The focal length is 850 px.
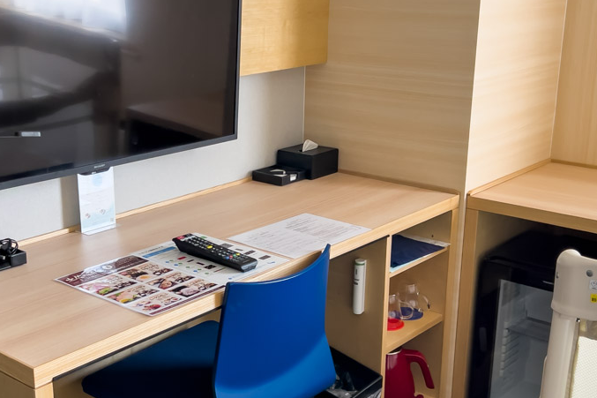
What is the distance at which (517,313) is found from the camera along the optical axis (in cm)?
271

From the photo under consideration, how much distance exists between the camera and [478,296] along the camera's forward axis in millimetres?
2679

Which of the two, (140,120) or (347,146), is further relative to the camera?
(347,146)

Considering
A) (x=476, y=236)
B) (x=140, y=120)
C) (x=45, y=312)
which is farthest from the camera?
(x=476, y=236)

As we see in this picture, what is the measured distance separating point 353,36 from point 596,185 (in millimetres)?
895

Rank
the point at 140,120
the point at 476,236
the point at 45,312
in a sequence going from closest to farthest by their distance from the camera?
the point at 45,312 < the point at 140,120 < the point at 476,236

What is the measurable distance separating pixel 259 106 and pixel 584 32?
1.11 meters

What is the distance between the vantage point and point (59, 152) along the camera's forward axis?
1.98 meters

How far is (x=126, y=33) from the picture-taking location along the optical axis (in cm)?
208

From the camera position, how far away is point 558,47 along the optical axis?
9.61ft

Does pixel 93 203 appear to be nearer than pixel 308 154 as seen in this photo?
Yes

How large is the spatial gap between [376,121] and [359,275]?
576 mm

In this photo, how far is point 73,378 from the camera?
7.19 ft

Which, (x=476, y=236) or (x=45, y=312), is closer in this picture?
(x=45, y=312)

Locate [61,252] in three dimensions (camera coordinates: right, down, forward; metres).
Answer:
(-0.58, 0.13, 2.06)

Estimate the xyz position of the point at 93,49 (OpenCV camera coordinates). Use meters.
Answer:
(-0.49, -0.36, 2.01)

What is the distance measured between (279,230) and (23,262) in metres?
0.66

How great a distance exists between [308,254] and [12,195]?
0.74 metres

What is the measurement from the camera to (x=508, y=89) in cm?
267

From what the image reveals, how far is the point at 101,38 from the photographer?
2.02 meters

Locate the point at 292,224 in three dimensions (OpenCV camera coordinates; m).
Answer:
(-0.02, 0.07, 2.28)

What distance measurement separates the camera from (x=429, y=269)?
107 inches

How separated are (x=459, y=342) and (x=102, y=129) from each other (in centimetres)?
133
